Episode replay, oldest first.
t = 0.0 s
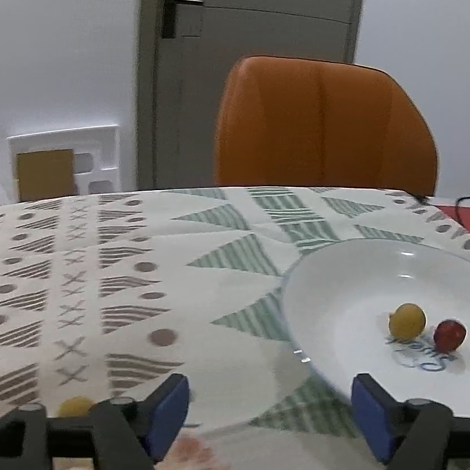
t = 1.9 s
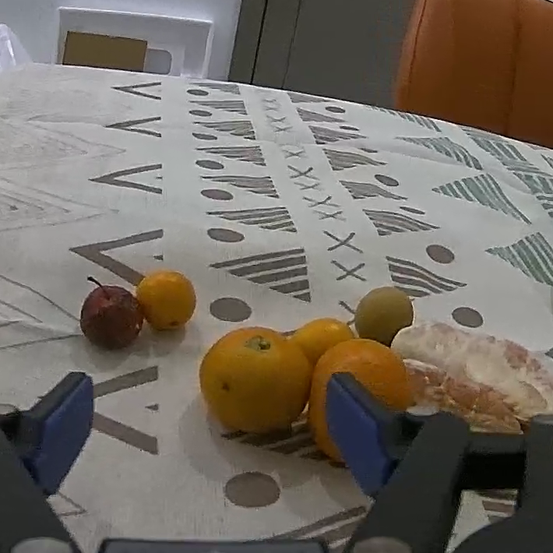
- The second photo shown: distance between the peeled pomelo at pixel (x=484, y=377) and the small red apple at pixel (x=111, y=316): 15.2cm
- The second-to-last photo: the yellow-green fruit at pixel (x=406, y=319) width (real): 2.9cm
